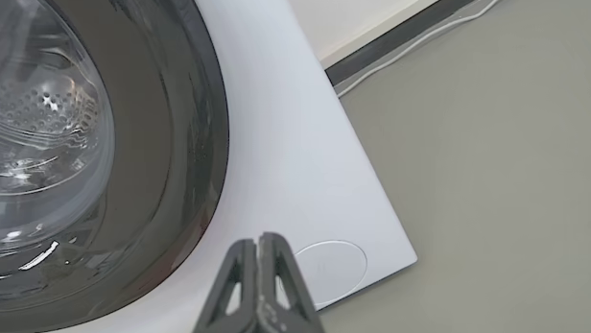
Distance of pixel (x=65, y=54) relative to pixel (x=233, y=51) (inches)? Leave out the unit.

5.7

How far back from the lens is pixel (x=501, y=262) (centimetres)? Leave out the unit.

53.0

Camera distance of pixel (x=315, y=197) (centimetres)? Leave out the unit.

46.0

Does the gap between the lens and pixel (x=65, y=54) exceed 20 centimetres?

yes

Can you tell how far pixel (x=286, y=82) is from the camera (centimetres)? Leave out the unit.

38.5

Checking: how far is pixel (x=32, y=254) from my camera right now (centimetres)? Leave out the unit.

43.1

